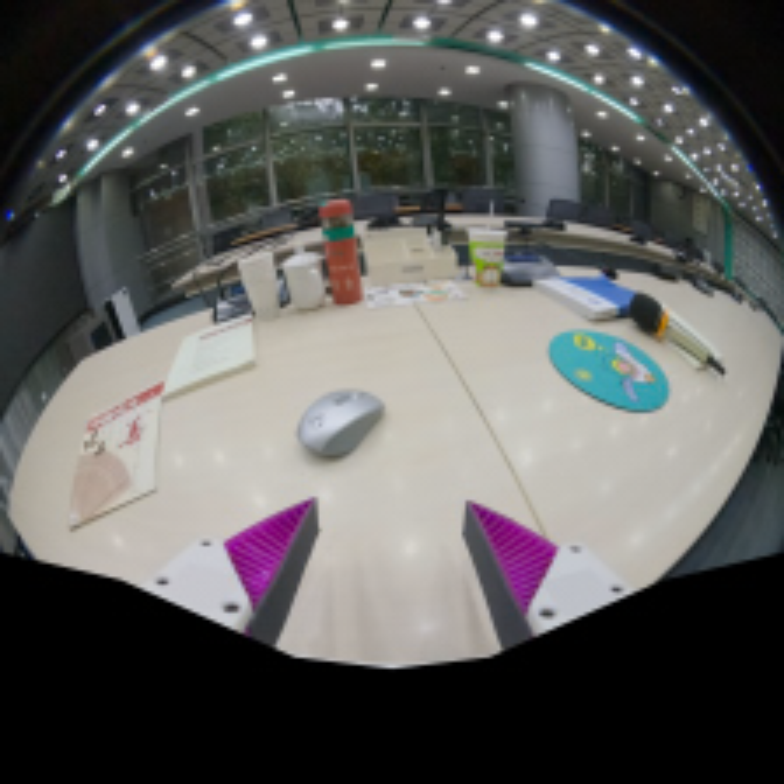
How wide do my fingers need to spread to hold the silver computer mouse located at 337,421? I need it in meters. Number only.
0.057

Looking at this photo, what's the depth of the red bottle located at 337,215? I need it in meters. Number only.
0.519

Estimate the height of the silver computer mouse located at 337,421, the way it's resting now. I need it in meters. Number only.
0.035

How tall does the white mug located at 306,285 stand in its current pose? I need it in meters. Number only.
0.117

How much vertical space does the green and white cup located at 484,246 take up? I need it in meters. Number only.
0.134

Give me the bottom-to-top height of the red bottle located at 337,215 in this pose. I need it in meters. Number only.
0.207

